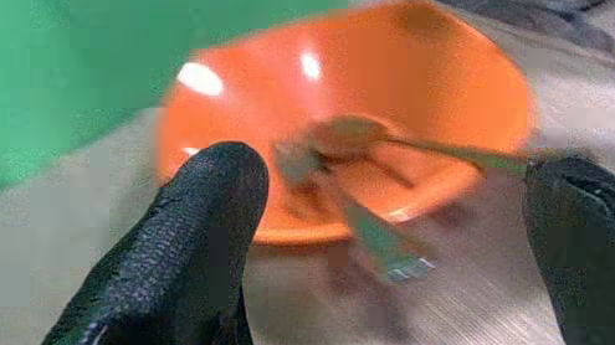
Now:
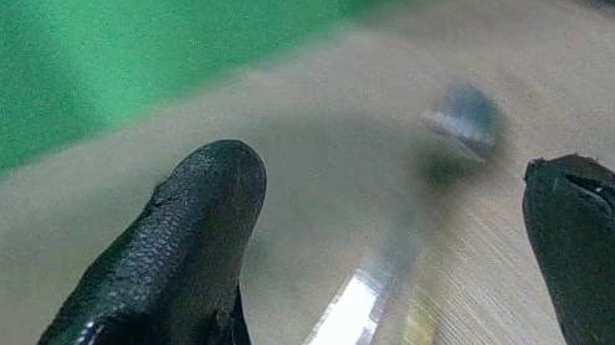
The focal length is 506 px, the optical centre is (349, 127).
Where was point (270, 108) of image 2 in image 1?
hidden
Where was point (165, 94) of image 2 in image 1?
[73, 144]
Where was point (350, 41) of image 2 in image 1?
hidden
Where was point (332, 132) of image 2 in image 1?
hidden
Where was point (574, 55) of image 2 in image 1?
hidden
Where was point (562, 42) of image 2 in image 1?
hidden
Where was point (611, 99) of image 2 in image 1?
hidden
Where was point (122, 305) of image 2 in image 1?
on the gripper
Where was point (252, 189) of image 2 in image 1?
on the gripper
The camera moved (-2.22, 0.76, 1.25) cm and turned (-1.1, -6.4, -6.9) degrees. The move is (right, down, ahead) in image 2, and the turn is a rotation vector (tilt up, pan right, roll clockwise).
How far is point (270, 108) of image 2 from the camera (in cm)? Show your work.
In image 1: hidden, so can't triangulate
Estimated depth ≈ 37.7 cm
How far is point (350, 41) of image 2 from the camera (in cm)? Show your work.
In image 1: hidden, so can't triangulate
Estimated depth ≈ 41.8 cm
